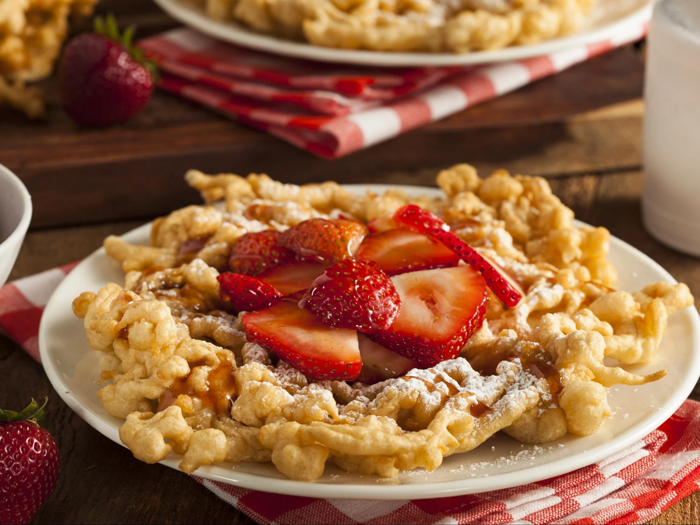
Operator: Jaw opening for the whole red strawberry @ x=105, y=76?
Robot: I'd put it at 4.0 cm.
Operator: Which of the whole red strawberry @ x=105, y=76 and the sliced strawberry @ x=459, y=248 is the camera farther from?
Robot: The whole red strawberry is deeper.
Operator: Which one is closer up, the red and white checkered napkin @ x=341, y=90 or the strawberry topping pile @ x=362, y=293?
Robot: The strawberry topping pile.
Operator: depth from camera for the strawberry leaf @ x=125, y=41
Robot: Estimated at 55.7 cm.
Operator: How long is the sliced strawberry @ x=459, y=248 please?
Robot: It's about 4.8 cm long.
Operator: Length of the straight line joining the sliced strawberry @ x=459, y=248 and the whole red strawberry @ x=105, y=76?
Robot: They're about 20.4 cm apart.
